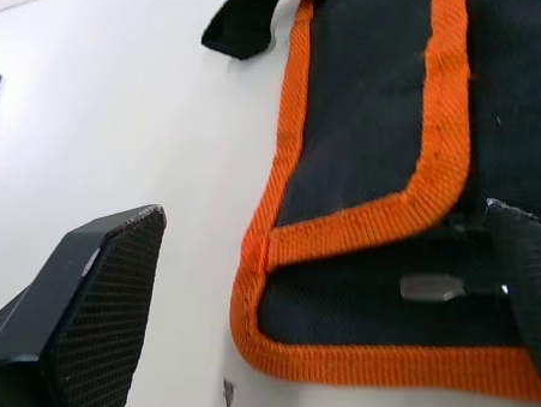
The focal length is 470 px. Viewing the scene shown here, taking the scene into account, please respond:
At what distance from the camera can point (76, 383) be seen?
63 mm

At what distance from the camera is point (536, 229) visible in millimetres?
80

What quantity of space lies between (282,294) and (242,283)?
1.2cm

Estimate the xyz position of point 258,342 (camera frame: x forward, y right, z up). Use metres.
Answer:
(0.116, -0.003, -0.034)

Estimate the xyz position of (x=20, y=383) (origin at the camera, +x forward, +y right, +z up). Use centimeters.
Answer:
(5.8, -3.0, -2.2)

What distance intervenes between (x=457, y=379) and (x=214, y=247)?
0.08 m

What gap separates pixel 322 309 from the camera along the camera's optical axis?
11.4 cm

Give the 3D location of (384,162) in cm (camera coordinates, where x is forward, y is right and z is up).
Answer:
(11.5, 2.8, 1.0)

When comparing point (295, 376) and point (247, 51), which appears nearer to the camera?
point (295, 376)

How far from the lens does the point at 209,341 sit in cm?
12.6

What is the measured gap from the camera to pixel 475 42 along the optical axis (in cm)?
13.1

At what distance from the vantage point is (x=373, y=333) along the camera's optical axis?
0.11 meters

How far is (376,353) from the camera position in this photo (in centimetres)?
10.4

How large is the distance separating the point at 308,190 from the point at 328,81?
0.04 metres

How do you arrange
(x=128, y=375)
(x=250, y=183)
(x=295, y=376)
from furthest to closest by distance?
(x=250, y=183) > (x=295, y=376) > (x=128, y=375)

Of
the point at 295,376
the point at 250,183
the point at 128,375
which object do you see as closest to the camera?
the point at 128,375

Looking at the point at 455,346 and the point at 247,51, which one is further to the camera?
the point at 247,51

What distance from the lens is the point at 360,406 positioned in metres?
0.10

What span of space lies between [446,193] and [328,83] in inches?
2.60

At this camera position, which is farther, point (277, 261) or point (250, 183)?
point (250, 183)

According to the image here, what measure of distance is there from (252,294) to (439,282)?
0.153 feet

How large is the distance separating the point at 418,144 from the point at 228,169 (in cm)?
6.7

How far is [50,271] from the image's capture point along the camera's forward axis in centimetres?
6.9
